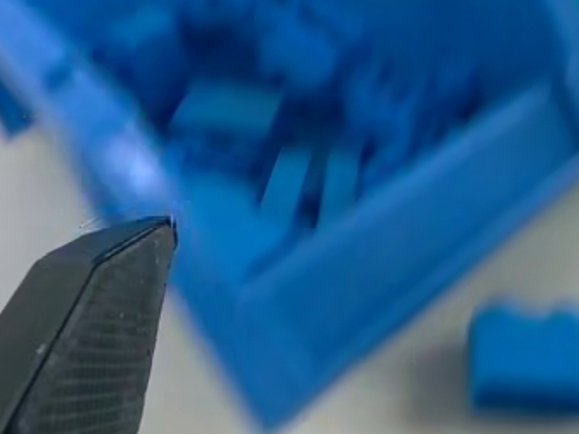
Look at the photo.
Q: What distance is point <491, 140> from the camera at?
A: 0.149m
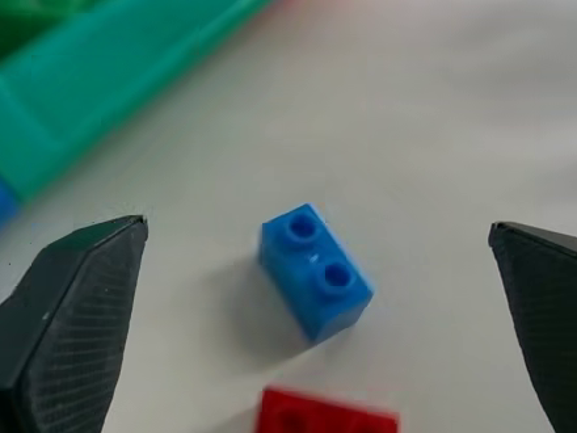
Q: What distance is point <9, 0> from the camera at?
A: 0.159m
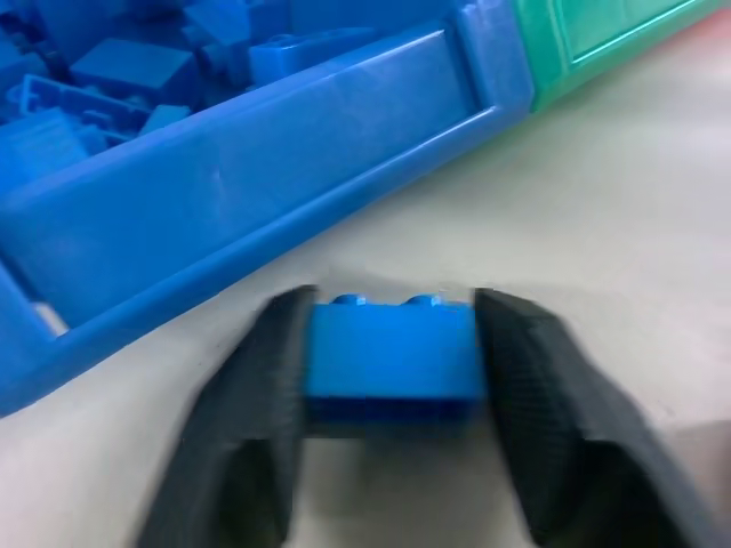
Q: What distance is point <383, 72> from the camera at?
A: 0.086m
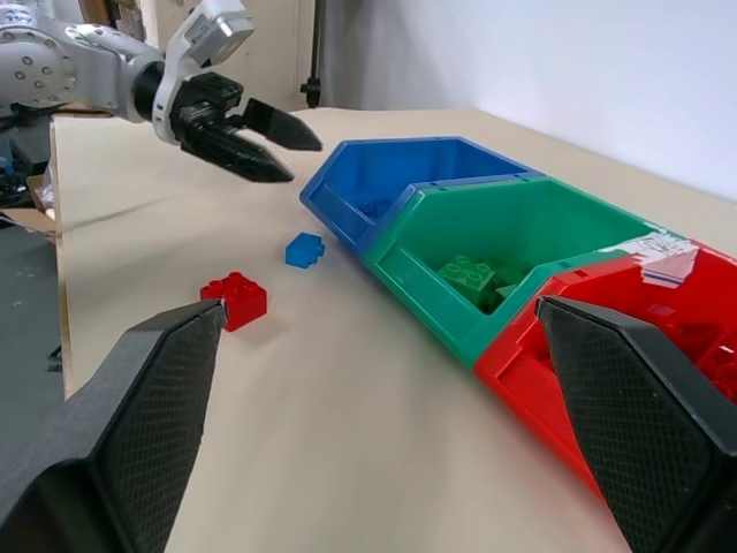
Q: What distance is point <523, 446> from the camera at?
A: 0.238m
